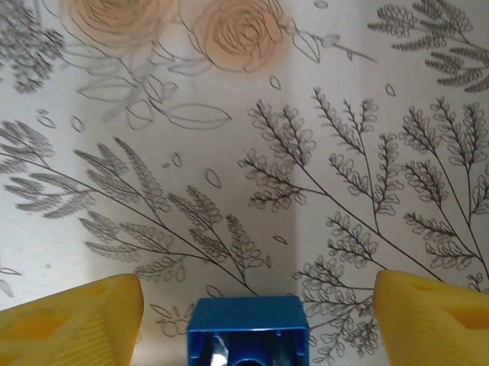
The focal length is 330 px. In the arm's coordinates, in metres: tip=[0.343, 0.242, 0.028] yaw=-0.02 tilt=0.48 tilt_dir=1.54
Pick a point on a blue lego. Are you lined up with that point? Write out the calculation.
Blue lego: at (248, 330)
Spot straight below the gripper: (258, 274)
Gap right in the picture ≈ -0.004 m
Gap up in the picture ≈ -0.008 m
Picture right, in the arm's axes = (cos(yaw), sin(yaw)) = (cos(-0.02), sin(-0.02)) = (1.000, -0.020)
Picture up, in the arm's axes = (-sin(yaw), cos(yaw)) = (0.020, 1.000)
Move = gap right × picture right + gap up × picture up = -0.004 × (1.000, -0.020) + (-0.008) × (0.020, 1.000) = (-0.004, -0.008) m
New position = tip + move = (0.343, 0.242) + (-0.004, -0.008) = (0.339, 0.234) m
Distance to move = √((-0.004)² + (-0.008)²) = 0.009 m
Lined up (within 0.02 m)? 0.009 < 0.02, so yes
